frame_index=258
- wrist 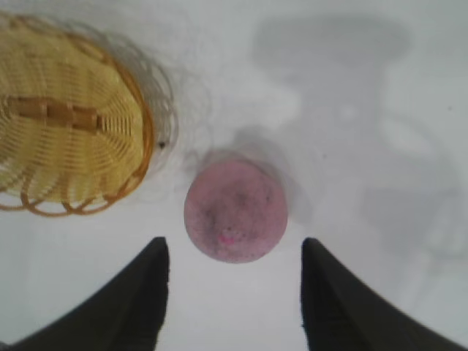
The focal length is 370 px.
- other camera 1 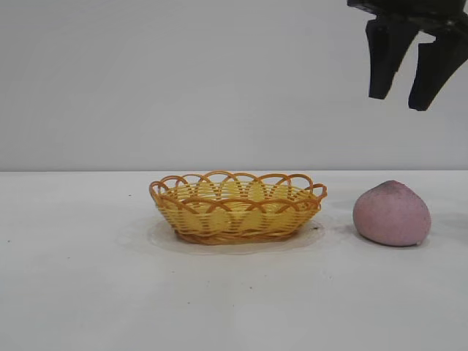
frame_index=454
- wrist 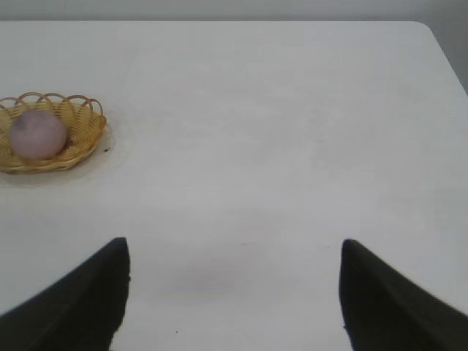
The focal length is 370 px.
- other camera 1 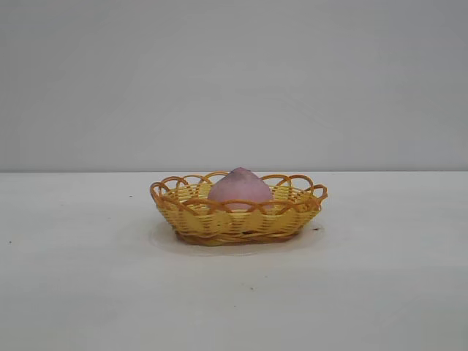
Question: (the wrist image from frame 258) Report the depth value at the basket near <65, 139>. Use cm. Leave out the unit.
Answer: 25.1

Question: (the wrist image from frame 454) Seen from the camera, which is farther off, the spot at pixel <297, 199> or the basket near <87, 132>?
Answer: basket near <87, 132>

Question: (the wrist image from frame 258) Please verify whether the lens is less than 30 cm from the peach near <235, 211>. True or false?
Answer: True

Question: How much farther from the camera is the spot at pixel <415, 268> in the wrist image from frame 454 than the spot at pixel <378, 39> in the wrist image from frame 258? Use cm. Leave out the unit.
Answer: 14.7

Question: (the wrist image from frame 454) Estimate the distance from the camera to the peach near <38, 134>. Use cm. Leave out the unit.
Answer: 41.8

